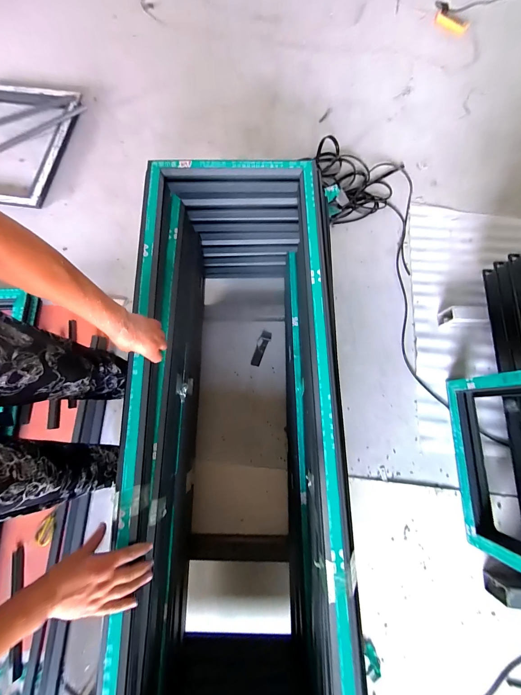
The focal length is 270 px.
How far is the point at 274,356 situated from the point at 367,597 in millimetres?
964

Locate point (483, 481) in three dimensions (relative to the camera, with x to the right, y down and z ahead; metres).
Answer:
(0.865, 0.518, 1.048)

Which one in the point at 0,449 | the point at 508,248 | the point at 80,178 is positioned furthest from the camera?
the point at 80,178

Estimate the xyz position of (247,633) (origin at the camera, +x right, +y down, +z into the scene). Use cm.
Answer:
(-4.2, 96.5, 91.5)

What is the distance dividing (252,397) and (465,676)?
1.191 m

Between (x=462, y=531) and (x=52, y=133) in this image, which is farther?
(x=52, y=133)

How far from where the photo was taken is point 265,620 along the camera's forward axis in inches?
36.71

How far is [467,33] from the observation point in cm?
159.4

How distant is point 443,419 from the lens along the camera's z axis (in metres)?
1.096

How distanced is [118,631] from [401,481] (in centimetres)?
100.2

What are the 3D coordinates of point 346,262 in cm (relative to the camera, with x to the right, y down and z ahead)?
(40.4, -39.4, 127.1)

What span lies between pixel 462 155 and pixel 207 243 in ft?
4.677

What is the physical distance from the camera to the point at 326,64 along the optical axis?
5.236ft

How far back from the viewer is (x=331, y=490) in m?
0.513

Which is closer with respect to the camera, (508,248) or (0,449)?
(0,449)

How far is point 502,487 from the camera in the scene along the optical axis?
1041 mm

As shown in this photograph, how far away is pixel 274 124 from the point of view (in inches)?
58.99

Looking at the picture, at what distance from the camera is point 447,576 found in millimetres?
1025

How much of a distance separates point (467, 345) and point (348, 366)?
1.675ft

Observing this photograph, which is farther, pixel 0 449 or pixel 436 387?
pixel 436 387

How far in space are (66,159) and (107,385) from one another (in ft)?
4.391

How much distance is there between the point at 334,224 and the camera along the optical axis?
1.336 meters

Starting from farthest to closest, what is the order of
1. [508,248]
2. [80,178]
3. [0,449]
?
[80,178] > [508,248] > [0,449]
